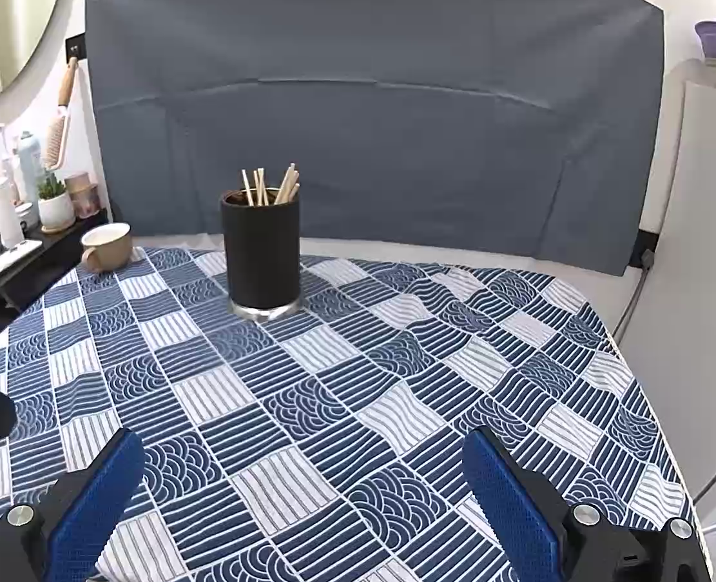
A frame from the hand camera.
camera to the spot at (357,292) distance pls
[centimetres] The spot at (357,292) appears at a camera distance of 62.3cm.
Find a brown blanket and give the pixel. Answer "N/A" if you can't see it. N/A
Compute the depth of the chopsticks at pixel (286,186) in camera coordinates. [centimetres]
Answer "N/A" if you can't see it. The chopsticks at pixel (286,186) has a depth from the camera of 50.1cm.
